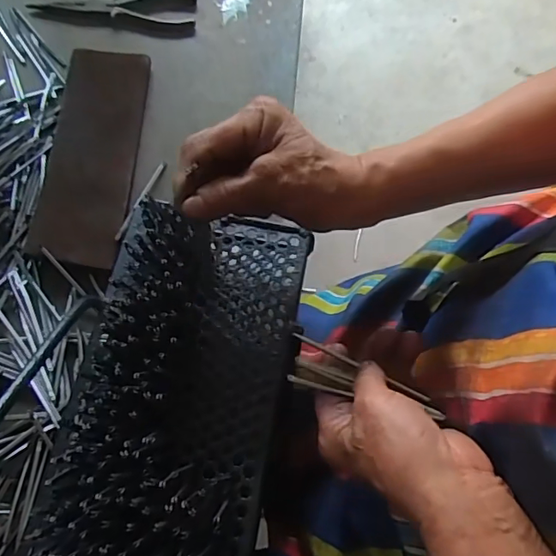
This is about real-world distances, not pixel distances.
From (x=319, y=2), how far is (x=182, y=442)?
1.258 metres

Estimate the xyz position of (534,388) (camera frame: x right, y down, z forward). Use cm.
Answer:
(12.7, 5.4, 24.6)

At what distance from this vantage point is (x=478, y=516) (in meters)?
0.242

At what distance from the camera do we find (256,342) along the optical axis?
1.225 feet

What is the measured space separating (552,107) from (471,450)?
210 mm

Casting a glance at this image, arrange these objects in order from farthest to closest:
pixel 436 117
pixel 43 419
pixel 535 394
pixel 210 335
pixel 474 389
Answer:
pixel 436 117 → pixel 43 419 → pixel 210 335 → pixel 474 389 → pixel 535 394

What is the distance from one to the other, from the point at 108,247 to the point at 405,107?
35.76 inches

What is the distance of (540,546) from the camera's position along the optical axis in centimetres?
24.4

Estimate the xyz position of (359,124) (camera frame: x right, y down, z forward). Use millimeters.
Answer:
(189, -357, 1163)

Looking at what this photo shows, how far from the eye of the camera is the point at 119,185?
0.503m

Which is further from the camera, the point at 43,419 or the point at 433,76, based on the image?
the point at 433,76

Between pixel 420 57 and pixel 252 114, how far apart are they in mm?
1096

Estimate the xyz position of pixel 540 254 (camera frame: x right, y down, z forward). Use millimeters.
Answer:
(160, -14, 303)

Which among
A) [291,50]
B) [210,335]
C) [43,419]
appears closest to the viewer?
[210,335]

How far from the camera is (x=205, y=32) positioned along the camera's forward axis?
581 millimetres

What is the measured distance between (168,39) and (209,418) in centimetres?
44.2

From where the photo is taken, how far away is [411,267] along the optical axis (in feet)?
1.463

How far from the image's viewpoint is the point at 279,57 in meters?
0.579

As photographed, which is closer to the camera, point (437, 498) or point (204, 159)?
point (437, 498)

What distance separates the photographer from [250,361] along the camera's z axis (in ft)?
1.212

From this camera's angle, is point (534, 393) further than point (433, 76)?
No

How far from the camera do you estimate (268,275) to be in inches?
15.34

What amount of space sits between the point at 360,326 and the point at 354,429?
0.509 ft
